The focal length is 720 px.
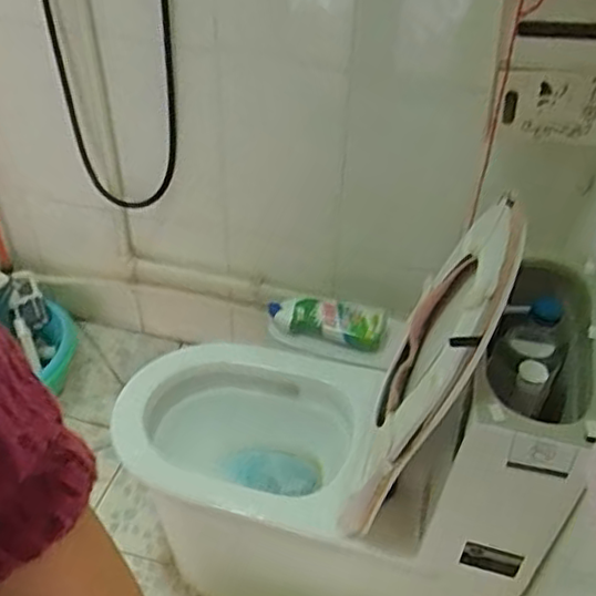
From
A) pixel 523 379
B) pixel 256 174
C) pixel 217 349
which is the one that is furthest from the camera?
pixel 256 174

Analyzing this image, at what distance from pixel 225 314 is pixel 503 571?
902 mm

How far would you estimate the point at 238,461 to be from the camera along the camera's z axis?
1.287 m

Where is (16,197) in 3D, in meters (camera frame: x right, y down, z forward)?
(-0.608, -0.214, 1.595)

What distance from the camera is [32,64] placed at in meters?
1.360

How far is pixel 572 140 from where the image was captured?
3.730 ft

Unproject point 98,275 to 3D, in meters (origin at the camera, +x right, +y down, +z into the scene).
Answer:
(-0.453, -0.049, 1.655)

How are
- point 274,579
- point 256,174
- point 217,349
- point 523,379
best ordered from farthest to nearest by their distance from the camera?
point 256,174 > point 217,349 > point 274,579 > point 523,379

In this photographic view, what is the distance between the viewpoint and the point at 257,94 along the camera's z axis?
1.396 m

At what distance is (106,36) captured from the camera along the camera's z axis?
1.328 metres

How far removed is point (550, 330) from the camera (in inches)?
39.00

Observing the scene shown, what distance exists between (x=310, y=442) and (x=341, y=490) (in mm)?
289

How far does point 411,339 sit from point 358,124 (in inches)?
27.19

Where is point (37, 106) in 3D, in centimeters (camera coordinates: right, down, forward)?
(-49.8, -36.2, 142.8)

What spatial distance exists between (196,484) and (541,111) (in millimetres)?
768

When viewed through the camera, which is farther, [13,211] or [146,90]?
[13,211]

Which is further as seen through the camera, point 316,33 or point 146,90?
point 146,90

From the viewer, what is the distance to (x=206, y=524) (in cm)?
114.2

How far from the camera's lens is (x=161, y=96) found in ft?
4.599

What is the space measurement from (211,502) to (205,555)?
18.2cm

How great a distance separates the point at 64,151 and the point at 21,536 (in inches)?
51.13

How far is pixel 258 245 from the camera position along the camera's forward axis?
1.577 meters
